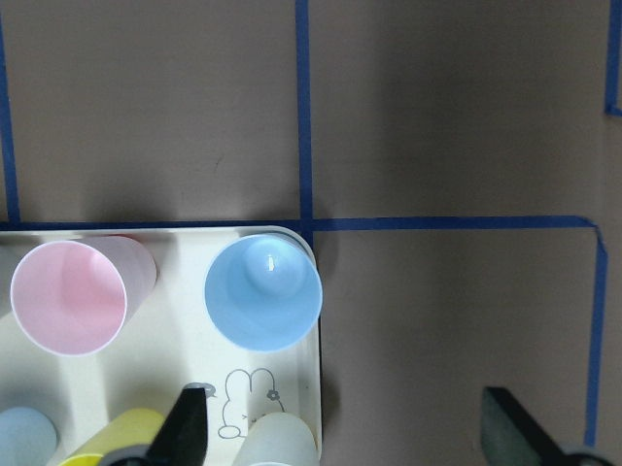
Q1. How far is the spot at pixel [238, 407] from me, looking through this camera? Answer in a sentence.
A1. In camera coordinates, the spot at pixel [238, 407] has a depth of 0.387 metres.

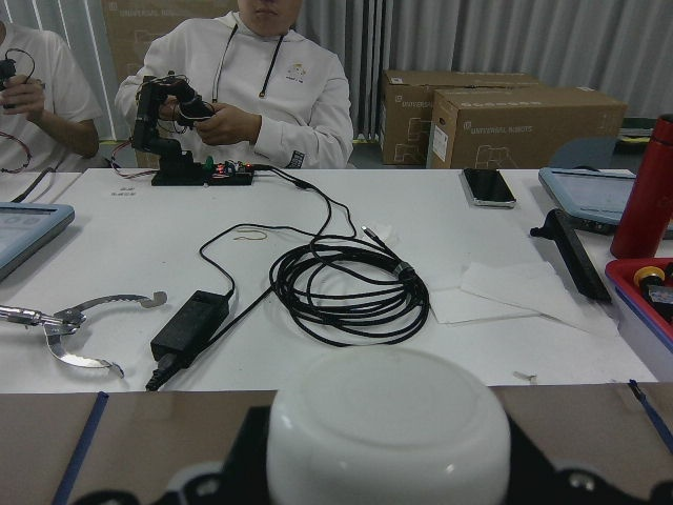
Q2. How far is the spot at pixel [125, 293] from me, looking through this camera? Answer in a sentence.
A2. In camera coordinates, the spot at pixel [125, 293] has a depth of 0.680 metres.

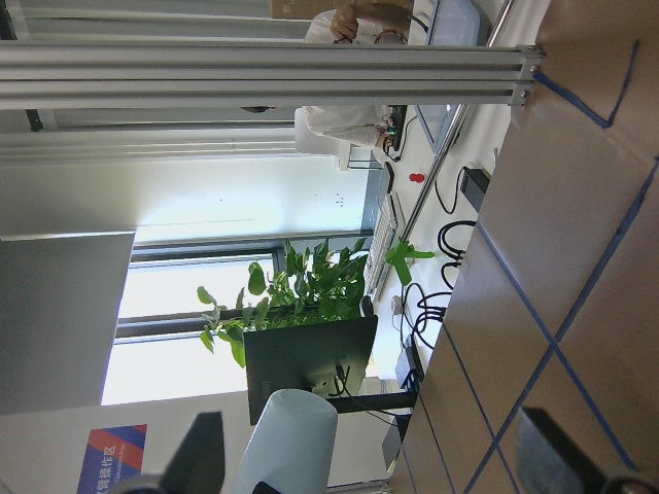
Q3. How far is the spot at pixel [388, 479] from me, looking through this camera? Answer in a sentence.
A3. In camera coordinates, the spot at pixel [388, 479] has a depth of 1.363 metres.

